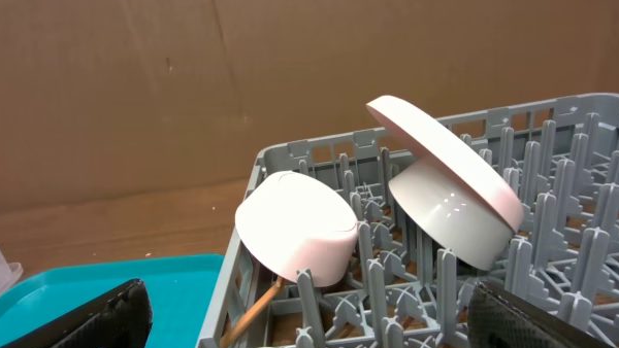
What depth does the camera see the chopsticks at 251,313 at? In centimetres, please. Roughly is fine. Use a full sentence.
In camera coordinates, the chopsticks at 251,313 has a depth of 24 cm.
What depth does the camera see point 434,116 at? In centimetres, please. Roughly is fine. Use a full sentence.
In camera coordinates, point 434,116 has a depth of 58 cm.
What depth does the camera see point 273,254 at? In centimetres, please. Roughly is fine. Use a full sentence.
In camera coordinates, point 273,254 has a depth of 27 cm.
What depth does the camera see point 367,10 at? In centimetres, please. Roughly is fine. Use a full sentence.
In camera coordinates, point 367,10 has a depth of 51 cm.
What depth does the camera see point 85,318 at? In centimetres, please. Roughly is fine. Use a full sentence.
In camera coordinates, point 85,318 has a depth of 7 cm.
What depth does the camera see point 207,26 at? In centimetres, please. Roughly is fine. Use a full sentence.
In camera coordinates, point 207,26 has a depth of 53 cm.
